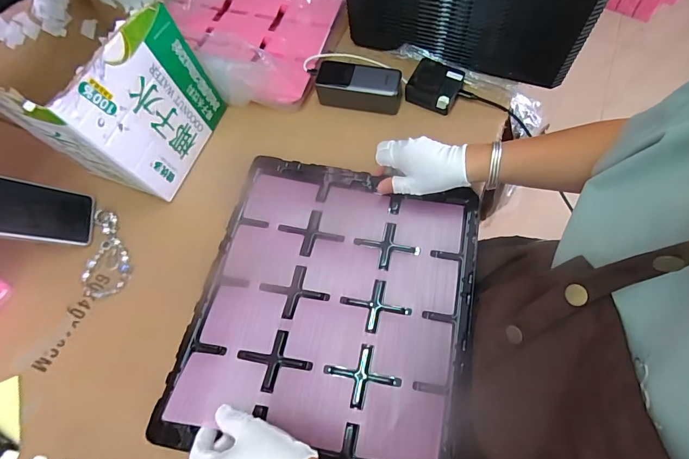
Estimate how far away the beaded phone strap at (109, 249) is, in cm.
50.5
